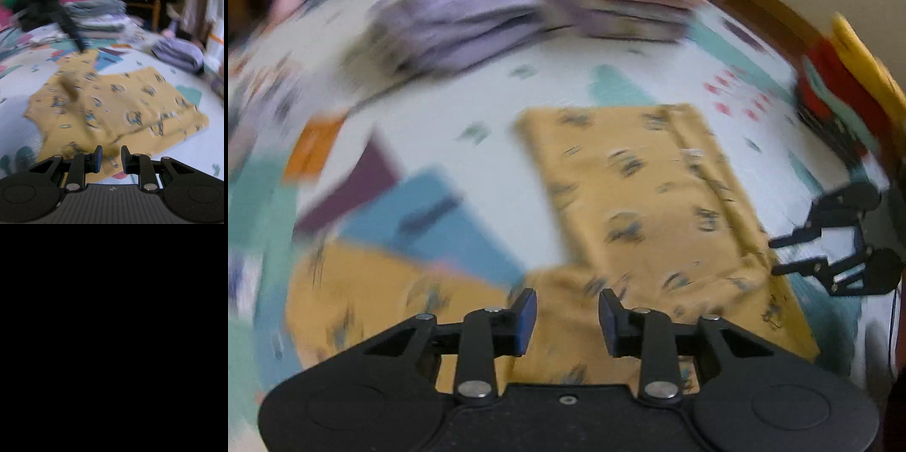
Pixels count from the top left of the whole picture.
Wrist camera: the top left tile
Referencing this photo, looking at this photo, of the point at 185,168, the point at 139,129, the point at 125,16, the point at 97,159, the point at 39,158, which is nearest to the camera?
the point at 185,168

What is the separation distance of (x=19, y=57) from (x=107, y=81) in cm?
49.5

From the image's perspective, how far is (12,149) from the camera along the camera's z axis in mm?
174

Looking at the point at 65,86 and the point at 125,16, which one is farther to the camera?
the point at 125,16

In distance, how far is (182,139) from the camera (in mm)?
204

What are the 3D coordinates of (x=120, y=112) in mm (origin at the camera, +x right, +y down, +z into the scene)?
(16, 0, 242)

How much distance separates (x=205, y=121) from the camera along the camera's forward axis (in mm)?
230

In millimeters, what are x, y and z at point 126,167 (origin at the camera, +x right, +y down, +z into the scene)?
(11, 42, 94)

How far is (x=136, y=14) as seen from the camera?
1063 mm

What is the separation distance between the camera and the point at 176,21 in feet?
2.342

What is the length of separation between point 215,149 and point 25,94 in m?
0.436

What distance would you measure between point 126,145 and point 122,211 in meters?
0.157

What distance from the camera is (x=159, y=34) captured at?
0.841 metres

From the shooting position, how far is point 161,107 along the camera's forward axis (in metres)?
0.256

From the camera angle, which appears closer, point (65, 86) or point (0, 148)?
point (0, 148)

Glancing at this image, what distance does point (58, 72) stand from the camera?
1.120ft

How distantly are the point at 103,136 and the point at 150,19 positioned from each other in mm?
1142

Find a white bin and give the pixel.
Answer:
(220,39)
